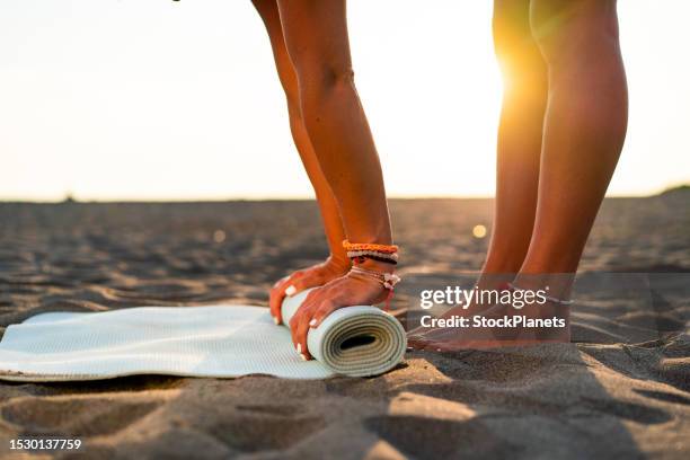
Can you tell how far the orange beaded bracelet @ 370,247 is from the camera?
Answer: 115.3 centimeters
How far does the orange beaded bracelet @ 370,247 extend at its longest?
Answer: 6.2 centimeters
